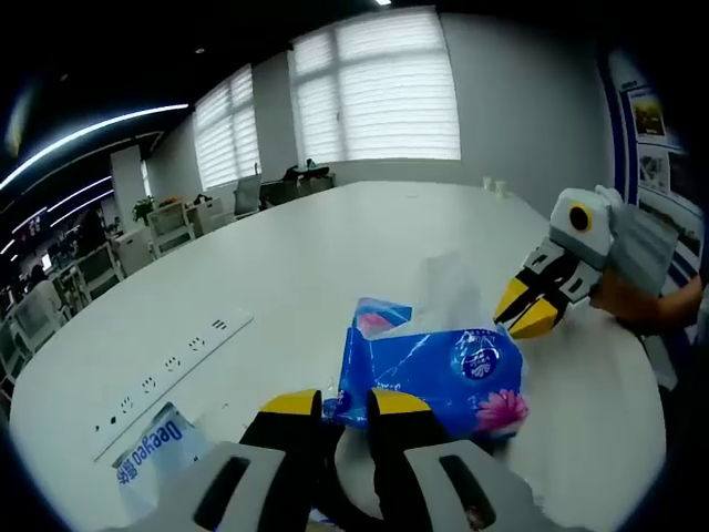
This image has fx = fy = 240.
Let me know the depth of the white worktop near x=288, y=266. Roughly is fine.
0.4m
What's the distance from my viewpoint to the point at x=315, y=118? Roughly is fine.
2.0m
Is it the power-socket strip near x=167, y=367 or the point at x=362, y=89 that's farther from the camera?
the point at x=362, y=89
More than 0.2m between the camera and the point at x=430, y=229? True or false?
true
If I'm looking through this camera, how far away is the point at x=505, y=435? Roughly is fine.
0.1m
Which is closest to the camera between the point at x=304, y=140 and the point at x=236, y=146?
the point at x=304, y=140
what is distance of the point at x=233, y=177 to the camera
Roughly is fine.
2.9m
Estimate the distance that separates the point at x=315, y=118 and the point at x=304, y=140. Roughly is fine.
0.3m
